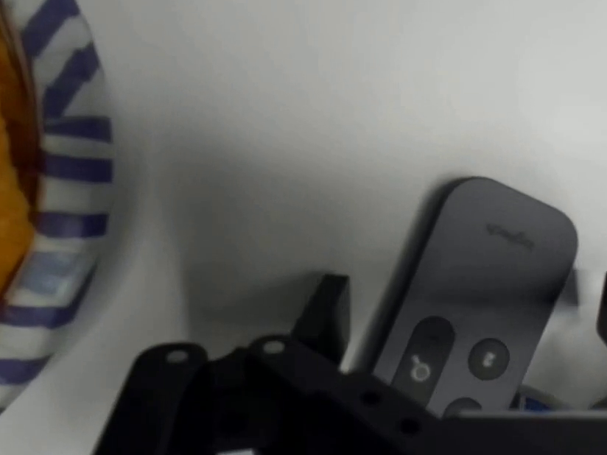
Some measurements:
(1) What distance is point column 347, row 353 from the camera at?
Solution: Approx. 162 mm
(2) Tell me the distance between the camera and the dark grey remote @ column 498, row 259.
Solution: Approx. 153 mm
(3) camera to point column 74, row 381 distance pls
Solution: Approx. 156 mm
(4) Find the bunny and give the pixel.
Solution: Not found
